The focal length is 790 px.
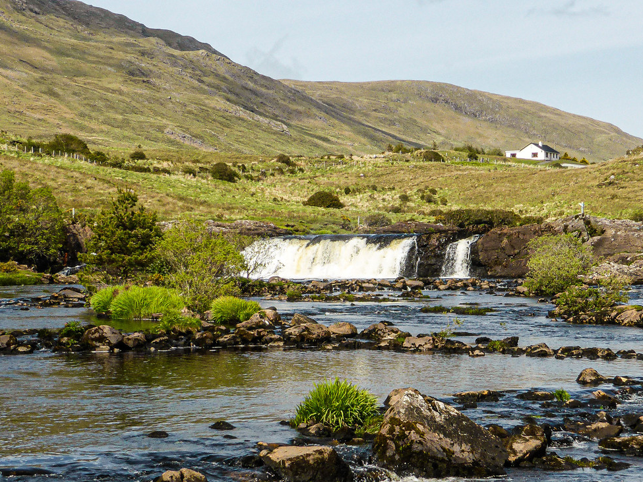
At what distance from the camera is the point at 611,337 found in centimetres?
3315

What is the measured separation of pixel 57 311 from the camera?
1732 inches

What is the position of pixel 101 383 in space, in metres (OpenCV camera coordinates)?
(-6.47, 4.25, 24.80)

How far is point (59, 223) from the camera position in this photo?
6869 centimetres

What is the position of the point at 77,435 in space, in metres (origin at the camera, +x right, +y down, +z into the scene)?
(-5.26, 4.24, 18.24)

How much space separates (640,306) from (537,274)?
30.0 ft

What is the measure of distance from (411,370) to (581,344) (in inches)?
354

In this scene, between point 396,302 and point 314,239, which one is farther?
point 314,239

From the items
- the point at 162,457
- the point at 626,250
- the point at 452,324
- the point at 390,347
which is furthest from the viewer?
the point at 626,250

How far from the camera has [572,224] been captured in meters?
66.7

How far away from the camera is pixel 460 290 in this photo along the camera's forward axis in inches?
2297

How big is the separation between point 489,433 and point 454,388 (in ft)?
21.7

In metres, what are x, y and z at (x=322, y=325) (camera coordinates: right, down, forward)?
(0.12, 3.80, 36.05)

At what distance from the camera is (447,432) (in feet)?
52.3

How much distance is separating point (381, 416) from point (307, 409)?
181 cm

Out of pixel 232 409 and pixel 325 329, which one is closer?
pixel 232 409

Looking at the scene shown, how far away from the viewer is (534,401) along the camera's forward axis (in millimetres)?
20969

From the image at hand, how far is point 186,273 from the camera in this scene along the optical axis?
39.2 meters

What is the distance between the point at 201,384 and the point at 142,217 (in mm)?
26089

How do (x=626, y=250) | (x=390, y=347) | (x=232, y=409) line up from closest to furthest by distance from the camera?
(x=232, y=409) < (x=390, y=347) < (x=626, y=250)

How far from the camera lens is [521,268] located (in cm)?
6740

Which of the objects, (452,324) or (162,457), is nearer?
(162,457)

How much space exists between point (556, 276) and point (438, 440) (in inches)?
1334
